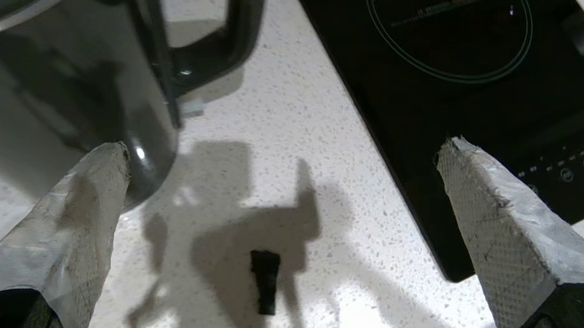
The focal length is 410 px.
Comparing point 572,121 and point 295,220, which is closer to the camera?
point 295,220

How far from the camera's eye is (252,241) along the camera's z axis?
1.128 feet

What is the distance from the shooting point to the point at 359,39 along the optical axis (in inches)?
17.16

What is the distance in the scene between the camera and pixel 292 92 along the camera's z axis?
0.401 meters

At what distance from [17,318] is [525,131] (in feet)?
1.564

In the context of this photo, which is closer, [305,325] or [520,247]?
[520,247]

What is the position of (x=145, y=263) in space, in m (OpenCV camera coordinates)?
(-0.118, 0.080, 0.317)

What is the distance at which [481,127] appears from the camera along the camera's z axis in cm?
43.2

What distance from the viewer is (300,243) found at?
1.156 ft

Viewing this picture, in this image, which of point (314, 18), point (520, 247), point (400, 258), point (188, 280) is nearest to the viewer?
point (520, 247)

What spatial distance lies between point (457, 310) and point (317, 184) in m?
0.162

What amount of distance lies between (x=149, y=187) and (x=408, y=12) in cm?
33.7

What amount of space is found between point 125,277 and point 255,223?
11.5 cm

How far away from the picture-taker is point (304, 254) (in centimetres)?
35.0

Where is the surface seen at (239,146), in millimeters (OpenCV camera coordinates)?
(-48, -16, 370)

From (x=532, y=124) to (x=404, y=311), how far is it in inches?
9.57

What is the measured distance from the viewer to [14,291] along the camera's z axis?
0.220 ft

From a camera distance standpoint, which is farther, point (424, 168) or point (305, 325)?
point (424, 168)

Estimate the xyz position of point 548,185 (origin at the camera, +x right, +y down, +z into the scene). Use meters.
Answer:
(0.249, 0.021, 0.425)

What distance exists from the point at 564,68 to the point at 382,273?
325 mm

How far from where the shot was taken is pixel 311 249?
353mm

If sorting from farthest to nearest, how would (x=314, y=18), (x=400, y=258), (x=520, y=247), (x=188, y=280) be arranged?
(x=314, y=18) → (x=400, y=258) → (x=188, y=280) → (x=520, y=247)

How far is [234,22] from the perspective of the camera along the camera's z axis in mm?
244
